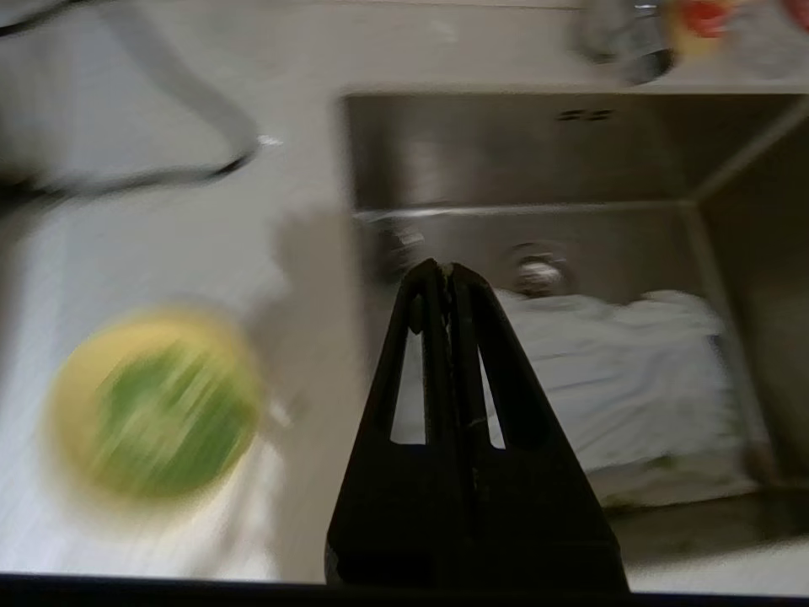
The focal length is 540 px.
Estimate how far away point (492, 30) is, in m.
0.496
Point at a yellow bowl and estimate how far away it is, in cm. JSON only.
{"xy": [157, 394], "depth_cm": 34.3}
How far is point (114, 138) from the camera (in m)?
0.412
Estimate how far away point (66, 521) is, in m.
0.340
